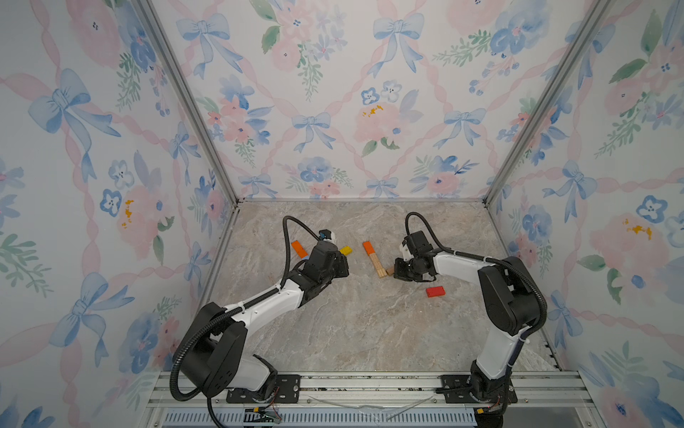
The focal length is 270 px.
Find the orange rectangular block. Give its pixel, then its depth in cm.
(369, 249), 105.9 cm
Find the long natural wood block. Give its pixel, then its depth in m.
(379, 267), 1.003 m
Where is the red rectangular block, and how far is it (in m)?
(436, 291), 0.949 m
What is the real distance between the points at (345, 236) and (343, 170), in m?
0.29
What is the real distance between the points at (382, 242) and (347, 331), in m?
0.39
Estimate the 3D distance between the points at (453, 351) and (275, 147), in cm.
96.7
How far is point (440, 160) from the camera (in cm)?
111.4
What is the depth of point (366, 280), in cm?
97.9
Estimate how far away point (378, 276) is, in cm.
98.6
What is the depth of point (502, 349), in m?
0.57
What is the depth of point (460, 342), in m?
0.84
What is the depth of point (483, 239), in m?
1.10
